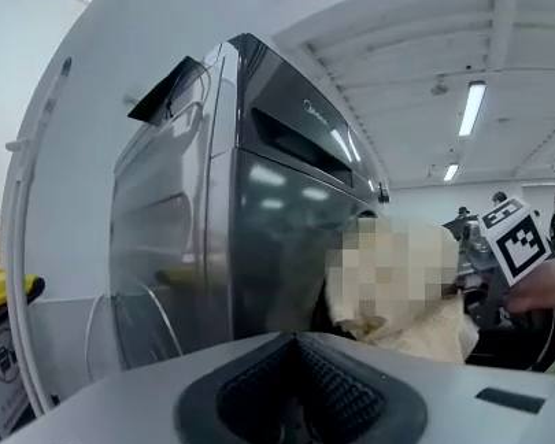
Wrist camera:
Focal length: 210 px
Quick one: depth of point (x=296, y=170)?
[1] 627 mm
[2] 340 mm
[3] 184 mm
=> [3] 184 mm
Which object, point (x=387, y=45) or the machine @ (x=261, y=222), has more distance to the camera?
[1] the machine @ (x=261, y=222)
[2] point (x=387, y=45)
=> [2] point (x=387, y=45)
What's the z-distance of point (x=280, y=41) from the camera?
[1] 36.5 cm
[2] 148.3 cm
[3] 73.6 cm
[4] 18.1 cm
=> [2] 148.3 cm
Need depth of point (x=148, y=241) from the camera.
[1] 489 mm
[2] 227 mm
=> [2] 227 mm
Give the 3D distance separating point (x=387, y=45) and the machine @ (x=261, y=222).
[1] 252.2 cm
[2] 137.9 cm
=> [1] 252.2 cm
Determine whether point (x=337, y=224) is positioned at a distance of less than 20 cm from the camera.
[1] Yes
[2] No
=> [2] No
